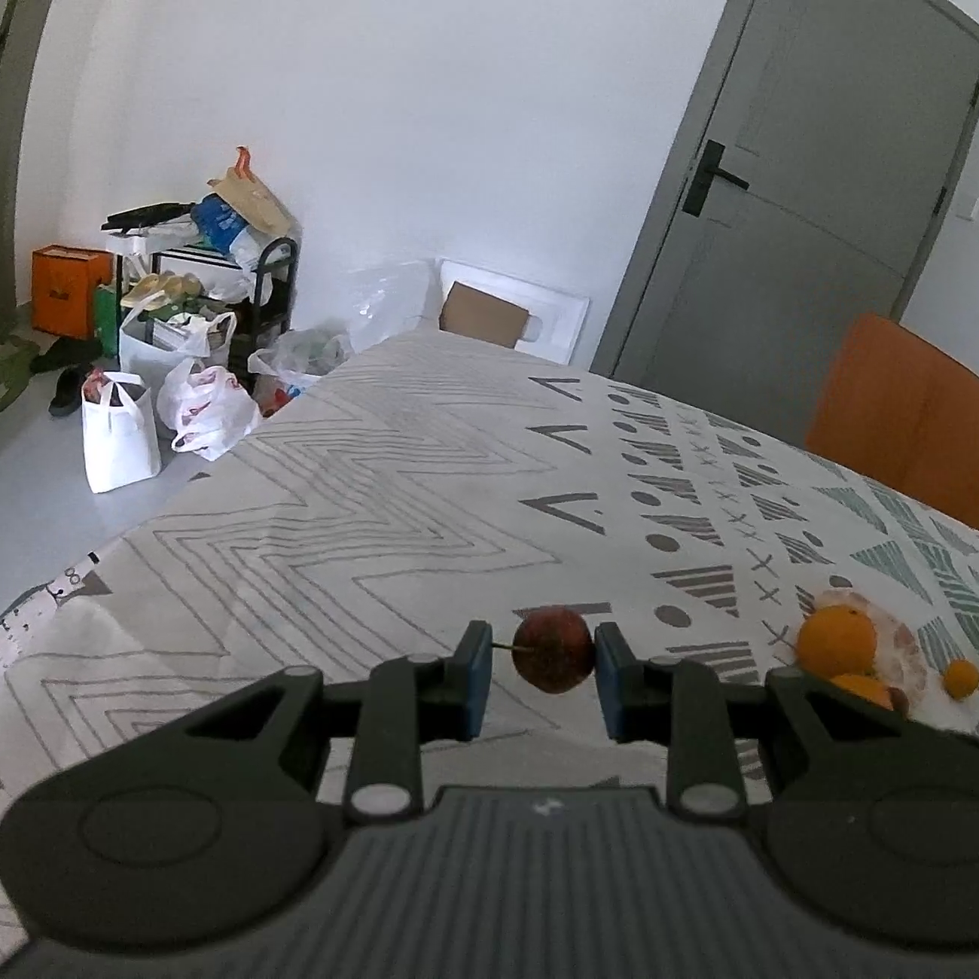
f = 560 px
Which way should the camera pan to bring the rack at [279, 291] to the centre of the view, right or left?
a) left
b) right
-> a
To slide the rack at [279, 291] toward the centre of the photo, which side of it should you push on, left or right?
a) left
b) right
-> a
